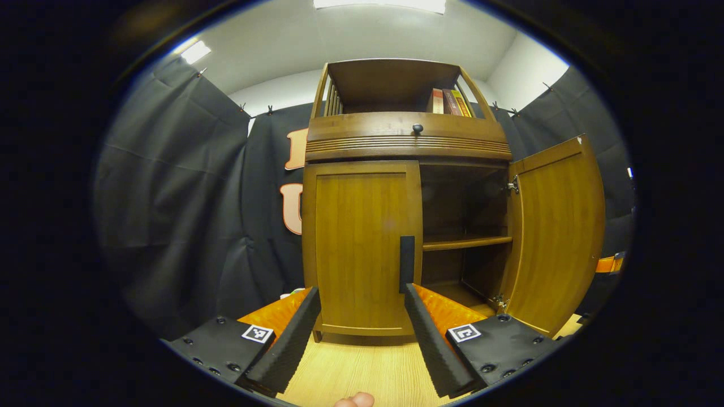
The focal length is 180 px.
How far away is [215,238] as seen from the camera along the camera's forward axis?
68.4 cm

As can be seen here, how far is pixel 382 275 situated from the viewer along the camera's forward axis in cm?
38.3

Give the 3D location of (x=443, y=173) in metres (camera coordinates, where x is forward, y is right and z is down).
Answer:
(0.497, 0.250, -0.110)

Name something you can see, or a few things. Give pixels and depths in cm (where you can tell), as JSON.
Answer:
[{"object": "inner shelf", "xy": [466, 243], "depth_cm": 37.2}, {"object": "pale wood-grain bench", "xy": [362, 370]}, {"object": "small dark knob", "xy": [417, 128], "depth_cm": 39.0}]

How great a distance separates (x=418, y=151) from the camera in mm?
399

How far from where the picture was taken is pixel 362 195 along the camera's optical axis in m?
0.409

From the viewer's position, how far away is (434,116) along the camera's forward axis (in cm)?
41.0

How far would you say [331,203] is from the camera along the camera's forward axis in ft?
1.355

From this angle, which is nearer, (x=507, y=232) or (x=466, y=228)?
(x=507, y=232)

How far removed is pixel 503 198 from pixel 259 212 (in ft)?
3.824

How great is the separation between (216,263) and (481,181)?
1229 mm

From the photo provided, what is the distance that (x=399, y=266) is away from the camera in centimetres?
38.2

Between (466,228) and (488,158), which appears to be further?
(466,228)

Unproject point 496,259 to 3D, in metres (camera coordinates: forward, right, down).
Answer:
(0.416, 0.419, 0.185)

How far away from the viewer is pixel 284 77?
1713 millimetres

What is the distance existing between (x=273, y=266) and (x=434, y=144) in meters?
1.077

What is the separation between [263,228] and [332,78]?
99.8 cm

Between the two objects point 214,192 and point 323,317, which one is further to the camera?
point 214,192
